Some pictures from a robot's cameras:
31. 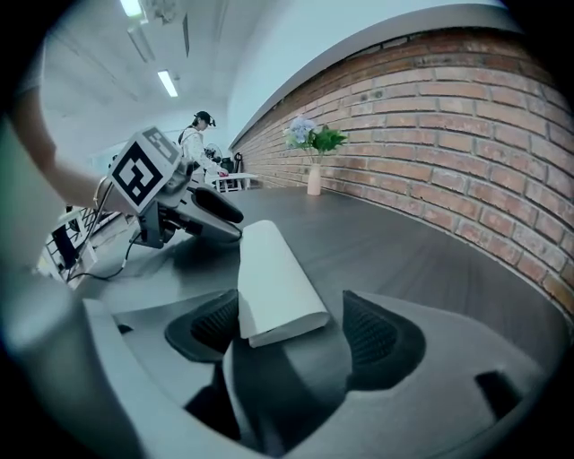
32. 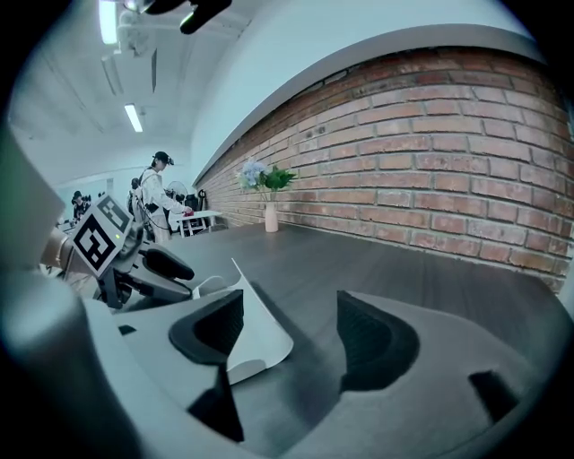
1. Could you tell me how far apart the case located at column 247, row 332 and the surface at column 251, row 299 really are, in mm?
57 millimeters.
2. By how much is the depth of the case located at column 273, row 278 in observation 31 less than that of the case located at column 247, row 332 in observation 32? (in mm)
33 millimeters.
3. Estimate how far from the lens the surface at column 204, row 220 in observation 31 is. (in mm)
160 millimeters.
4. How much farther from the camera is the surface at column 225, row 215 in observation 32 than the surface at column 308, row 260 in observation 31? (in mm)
1448 millimeters.
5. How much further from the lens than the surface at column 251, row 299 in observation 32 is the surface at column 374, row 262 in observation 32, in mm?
97 millimeters.
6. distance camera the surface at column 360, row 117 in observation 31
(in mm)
438 millimeters.
